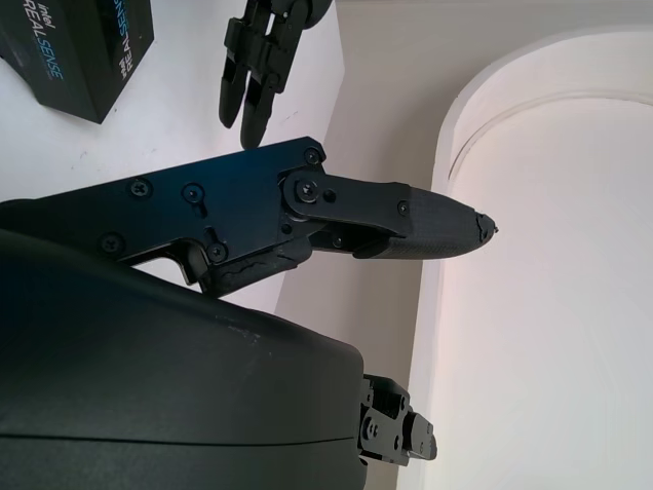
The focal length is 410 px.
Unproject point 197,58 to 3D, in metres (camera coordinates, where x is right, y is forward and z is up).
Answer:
(-0.136, 0.428, 0.198)

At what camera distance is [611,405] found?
2.158ft

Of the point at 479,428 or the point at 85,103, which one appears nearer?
the point at 85,103

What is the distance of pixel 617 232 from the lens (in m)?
0.790

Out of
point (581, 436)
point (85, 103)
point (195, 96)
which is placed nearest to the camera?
point (85, 103)

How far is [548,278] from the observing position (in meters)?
0.780

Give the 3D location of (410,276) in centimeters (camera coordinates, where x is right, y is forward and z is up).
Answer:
(17.5, 84.4, -6.7)

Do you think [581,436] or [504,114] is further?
[504,114]

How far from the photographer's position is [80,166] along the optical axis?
30.9 cm

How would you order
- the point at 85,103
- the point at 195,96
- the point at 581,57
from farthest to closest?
the point at 581,57 → the point at 195,96 → the point at 85,103

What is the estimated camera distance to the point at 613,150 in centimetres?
87.6

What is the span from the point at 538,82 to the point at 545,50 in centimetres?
8.5

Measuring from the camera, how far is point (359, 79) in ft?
3.541

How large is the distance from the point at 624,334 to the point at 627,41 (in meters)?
0.630

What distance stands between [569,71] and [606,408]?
0.733m

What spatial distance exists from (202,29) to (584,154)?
84.8 centimetres

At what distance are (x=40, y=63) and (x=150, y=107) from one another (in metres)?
0.137

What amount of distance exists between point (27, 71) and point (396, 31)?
109.1cm

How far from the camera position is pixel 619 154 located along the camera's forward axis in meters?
0.869

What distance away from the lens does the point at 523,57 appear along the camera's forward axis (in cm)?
88.3

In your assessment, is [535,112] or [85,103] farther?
[535,112]

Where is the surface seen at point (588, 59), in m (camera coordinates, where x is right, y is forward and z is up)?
(0.593, 0.892, 0.420)

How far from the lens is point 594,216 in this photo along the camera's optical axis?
0.817 metres
